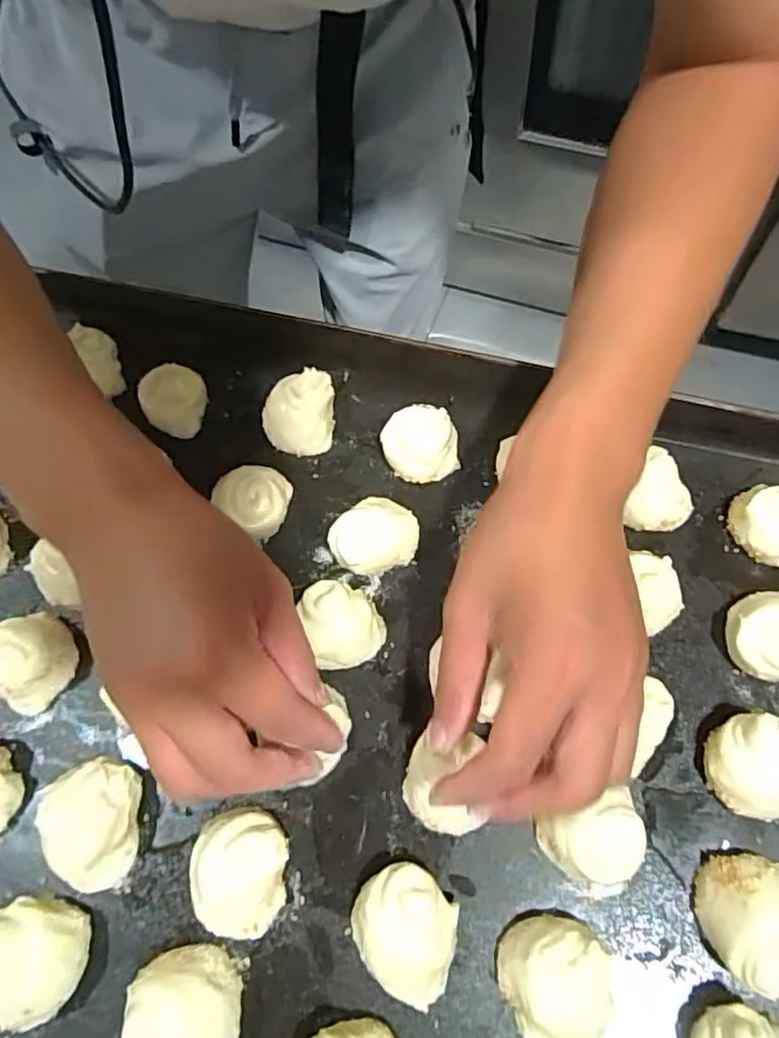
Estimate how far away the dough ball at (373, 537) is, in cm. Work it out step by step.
Edge pixels: (326, 537), (419, 536)
Actual size ≈ 5.1 cm
Size in the image = √((419 − 326)² + (537 − 536)²) = 93 px
Focal length ≈ 630 px
Distance = focal length × actual size ÷ size in the image = 630 × 5.1 ÷ 93 = 34.5 cm
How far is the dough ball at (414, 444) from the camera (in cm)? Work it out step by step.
Edge pixels: (380, 443), (457, 443)
Actual size ≈ 4.6 cm
Size in the image = 457 − 380 = 77 px
Distance = focal length × actual size ÷ size in the image = 630 × 4.6 ÷ 77 = 37.6 cm
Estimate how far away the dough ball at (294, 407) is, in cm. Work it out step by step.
Edge pixels: (305, 368), (305, 457)
Actual size ≈ 5.4 cm
Size in the image = 457 − 368 = 89 px
Distance = focal length × actual size ÷ size in the image = 630 × 5.4 ÷ 89 = 38.2 cm
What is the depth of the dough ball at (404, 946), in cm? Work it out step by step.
Edge pixels: (406, 861), (406, 1005)
Actual size ≈ 6.1 cm
Size in the image = 1005 − 861 = 144 px
Distance = focal length × actual size ÷ size in the image = 630 × 6.1 ÷ 144 = 26.7 cm
